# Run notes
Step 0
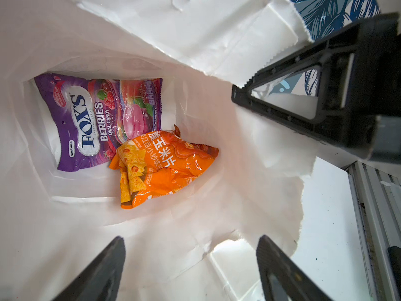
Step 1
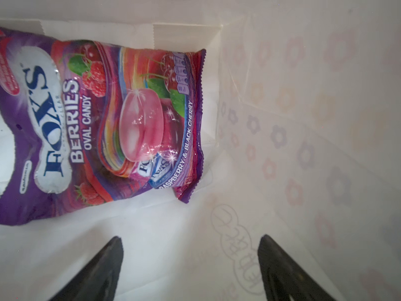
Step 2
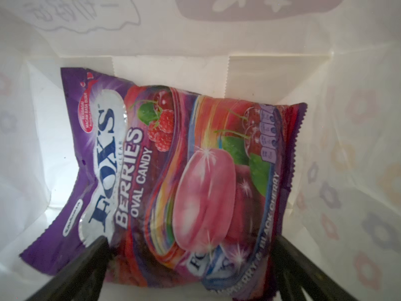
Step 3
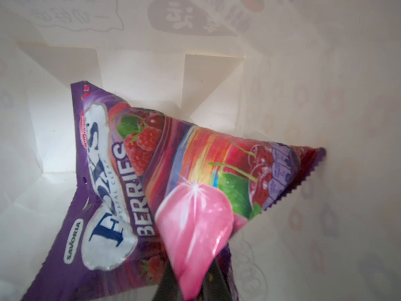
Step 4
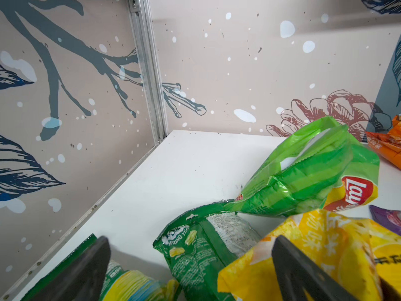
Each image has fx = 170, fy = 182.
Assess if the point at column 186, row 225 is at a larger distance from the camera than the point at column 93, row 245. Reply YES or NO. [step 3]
NO.

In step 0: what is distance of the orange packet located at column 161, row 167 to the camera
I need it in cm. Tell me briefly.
Roughly 24.6 centimetres.

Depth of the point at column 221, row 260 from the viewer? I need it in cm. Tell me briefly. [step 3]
7.8 centimetres.

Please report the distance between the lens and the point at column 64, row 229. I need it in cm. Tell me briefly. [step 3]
12.1 centimetres from the camera.

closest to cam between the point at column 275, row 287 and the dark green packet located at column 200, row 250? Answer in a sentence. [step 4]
That would be the point at column 275, row 287.

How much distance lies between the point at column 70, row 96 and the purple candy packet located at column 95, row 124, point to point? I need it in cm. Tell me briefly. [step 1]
2.2 centimetres or so.

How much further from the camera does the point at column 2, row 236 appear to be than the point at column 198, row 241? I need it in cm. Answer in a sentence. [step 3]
It's 6.4 centimetres deeper.

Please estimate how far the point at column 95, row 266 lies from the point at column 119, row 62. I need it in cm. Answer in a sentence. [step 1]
That's roughly 11.3 centimetres.

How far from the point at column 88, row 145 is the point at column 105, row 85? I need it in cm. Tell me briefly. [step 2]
About 4.1 centimetres.

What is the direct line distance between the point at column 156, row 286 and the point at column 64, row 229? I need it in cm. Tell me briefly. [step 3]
8.4 centimetres

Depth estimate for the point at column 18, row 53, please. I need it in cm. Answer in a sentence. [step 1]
It's roughly 9.0 centimetres from the lens.

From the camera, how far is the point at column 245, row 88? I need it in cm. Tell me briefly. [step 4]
Somewhere near 46.3 centimetres.

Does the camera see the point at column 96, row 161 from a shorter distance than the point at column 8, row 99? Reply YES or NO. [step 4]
NO.

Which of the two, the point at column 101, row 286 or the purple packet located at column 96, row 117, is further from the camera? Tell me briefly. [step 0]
the purple packet located at column 96, row 117

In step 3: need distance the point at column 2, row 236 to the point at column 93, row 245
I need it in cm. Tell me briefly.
Somewhere around 10.5 centimetres.

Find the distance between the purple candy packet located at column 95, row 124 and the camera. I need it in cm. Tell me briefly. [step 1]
Around 10.9 centimetres.

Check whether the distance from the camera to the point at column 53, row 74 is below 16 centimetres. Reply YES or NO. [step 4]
NO.

